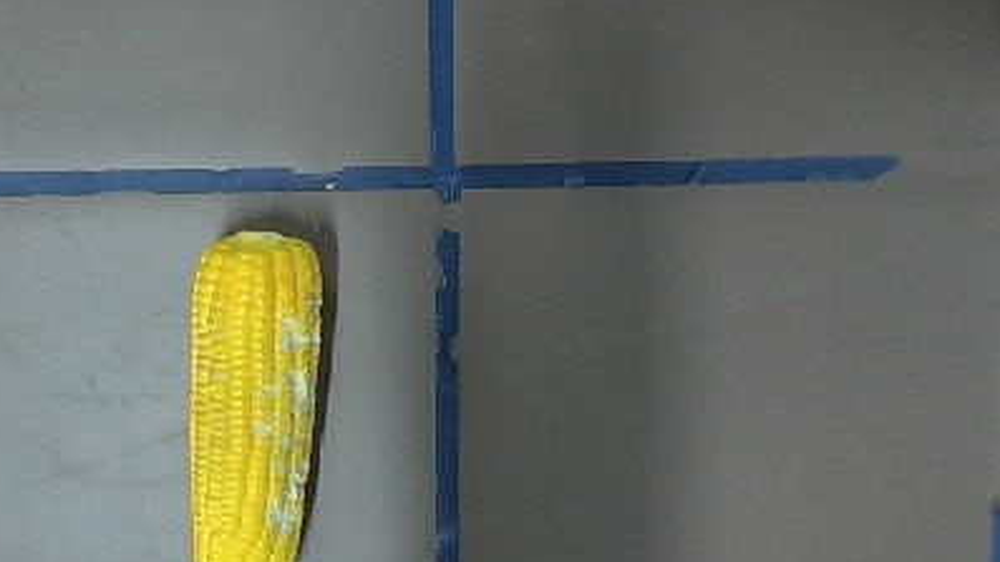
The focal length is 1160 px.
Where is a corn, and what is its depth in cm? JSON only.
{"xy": [258, 288], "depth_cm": 44.6}
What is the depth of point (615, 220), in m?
0.480
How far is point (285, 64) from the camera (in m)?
0.472
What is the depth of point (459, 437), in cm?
49.6
